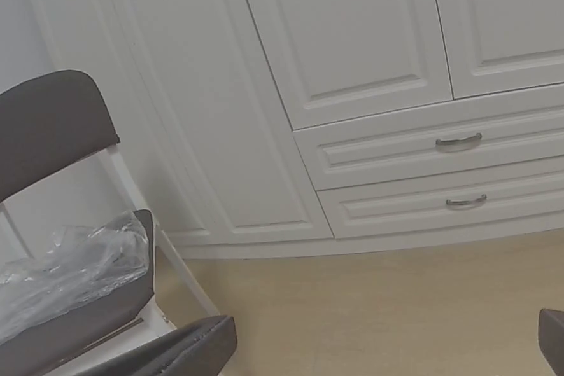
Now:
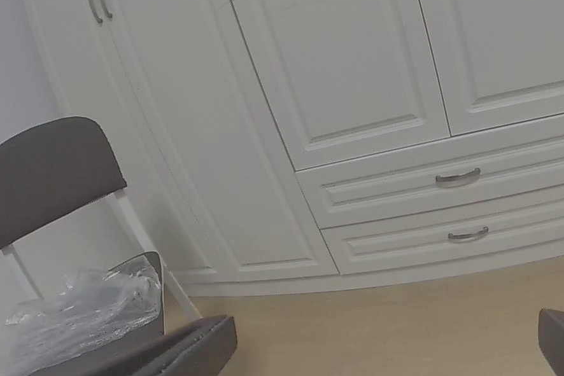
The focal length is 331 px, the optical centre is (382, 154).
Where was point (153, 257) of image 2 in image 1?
[145, 214]
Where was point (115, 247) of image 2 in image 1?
[106, 204]
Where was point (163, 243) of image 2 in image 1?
[156, 203]
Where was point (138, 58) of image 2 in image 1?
[134, 12]
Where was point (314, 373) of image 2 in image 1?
[305, 336]
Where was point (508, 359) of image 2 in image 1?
[502, 328]
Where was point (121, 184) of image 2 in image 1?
[114, 140]
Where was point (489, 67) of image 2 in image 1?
[497, 29]
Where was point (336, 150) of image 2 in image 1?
[335, 109]
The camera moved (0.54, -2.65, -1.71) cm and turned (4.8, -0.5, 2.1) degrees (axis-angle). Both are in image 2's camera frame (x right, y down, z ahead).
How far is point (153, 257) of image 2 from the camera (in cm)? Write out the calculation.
Same point in image 1: (145, 214)
Lens distortion: too large to triangulate
Estimated depth ~ 65.0 cm
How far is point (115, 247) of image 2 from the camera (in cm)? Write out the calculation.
Same point in image 1: (106, 204)
Lens distortion: too large to triangulate
Estimated depth ~ 114.8 cm
